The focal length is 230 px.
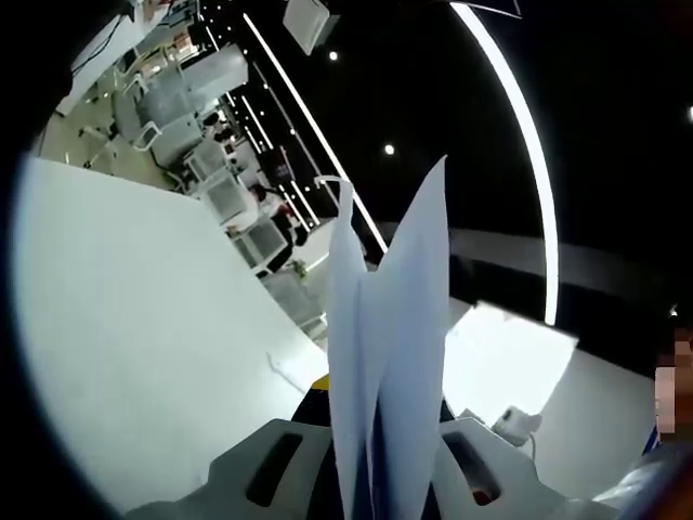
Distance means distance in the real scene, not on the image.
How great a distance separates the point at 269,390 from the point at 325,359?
0.780m

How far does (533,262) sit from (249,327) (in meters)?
2.713

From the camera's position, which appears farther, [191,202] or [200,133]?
[200,133]

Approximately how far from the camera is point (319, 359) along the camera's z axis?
923 millimetres

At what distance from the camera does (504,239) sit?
2.341 metres

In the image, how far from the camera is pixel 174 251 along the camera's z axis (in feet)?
0.993

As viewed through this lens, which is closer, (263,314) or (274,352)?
(274,352)

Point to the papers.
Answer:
(392, 347)

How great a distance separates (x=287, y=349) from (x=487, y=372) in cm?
257.2

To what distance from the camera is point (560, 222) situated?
1557mm

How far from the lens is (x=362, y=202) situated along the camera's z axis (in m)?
4.601

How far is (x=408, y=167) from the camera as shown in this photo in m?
3.002

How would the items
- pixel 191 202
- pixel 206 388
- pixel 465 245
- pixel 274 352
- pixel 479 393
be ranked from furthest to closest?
pixel 465 245 → pixel 479 393 → pixel 191 202 → pixel 274 352 → pixel 206 388

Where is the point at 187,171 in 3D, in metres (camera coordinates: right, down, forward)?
(-2.606, -1.295, 2.347)

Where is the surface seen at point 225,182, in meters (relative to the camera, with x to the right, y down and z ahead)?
(-1.286, -0.712, 1.690)

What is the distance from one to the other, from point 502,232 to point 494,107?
4.590 feet

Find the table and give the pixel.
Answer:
[141, 325]

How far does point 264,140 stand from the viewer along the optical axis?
5382 mm

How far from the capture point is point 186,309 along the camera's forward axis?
248 millimetres
